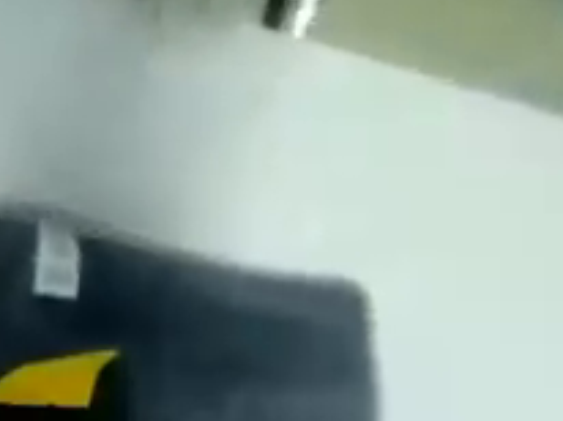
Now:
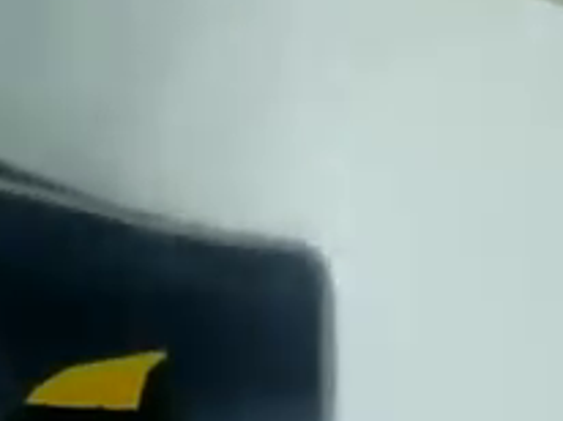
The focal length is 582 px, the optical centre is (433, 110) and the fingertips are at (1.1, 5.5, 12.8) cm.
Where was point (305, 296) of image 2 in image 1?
[351, 323]
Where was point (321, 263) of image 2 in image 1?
[363, 296]
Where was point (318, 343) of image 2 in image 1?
[363, 360]
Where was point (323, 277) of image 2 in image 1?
[366, 307]
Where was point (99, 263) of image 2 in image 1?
[190, 295]
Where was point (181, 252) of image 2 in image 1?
[249, 289]
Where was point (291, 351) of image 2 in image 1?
[344, 361]
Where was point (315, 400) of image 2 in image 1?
[364, 408]
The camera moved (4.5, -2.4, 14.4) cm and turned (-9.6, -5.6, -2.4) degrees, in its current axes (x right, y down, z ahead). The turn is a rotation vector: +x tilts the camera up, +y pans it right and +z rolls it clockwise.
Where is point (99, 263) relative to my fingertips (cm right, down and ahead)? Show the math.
Same point in image 1: (190, 295)
Lens distortion: too large to triangulate
Depth ~ 28.5 cm
Right of the camera ~ -19.1 cm
Down from the camera ~ 8.8 cm
From the fingertips = (right, down, depth) - fingertips = (-19.1, 8.8, 28.5) - (1.1, 5.5, 12.8) = (-20.2, 3.3, 15.7) cm
Is that point where the fingertips would close? no
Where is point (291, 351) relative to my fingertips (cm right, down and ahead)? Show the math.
Same point in image 1: (344, 361)
Lens distortion: large, but it mostly cancels out here
Without the rotation = (344, 361) rotated by (9.6, 5.6, 2.4) degrees = (397, 248)
Disparity in x = 397 - 291 = 106 px
Pixels from centre = 397 - 433 = -36 px
Depth = (focal length * move right - pixels from centre * move ahead) / disparity = (582 * 4.5 - (-36) * 14.4) / 106 = (2619 - (-518.4)) / 106 = 3137.4 / 106 = 29.6 cm
Right of the camera ~ -7.9 cm
Down from the camera ~ 13.4 cm
From the fingertips = (right, down, depth) - fingertips = (-7.9, 13.4, 29.6) - (1.1, 5.5, 12.8) = (-9.0, 7.9, 16.8) cm
Is that point where the fingertips would close? no
